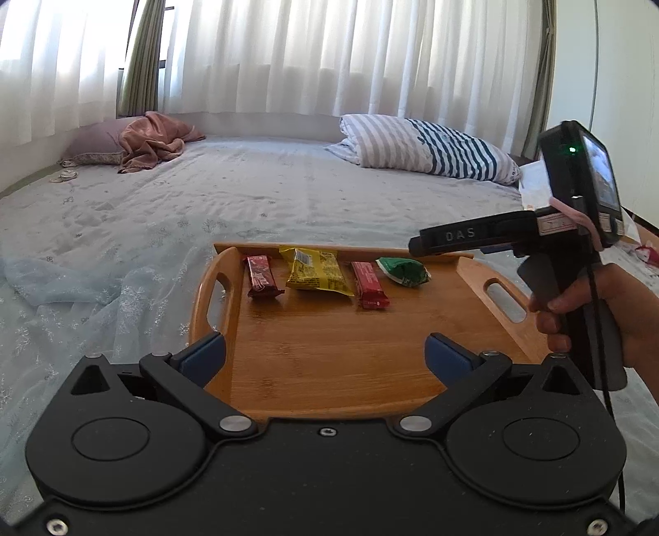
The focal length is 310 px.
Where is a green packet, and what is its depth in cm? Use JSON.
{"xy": [403, 270], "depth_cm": 36.1}
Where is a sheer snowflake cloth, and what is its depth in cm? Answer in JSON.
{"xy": [82, 297], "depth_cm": 25.5}
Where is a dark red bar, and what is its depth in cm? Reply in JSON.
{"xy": [262, 276], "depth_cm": 32.5}
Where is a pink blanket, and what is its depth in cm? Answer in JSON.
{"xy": [153, 142], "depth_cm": 84.7}
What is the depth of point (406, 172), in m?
1.137
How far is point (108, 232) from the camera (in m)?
0.405
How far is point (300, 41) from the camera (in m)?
1.274
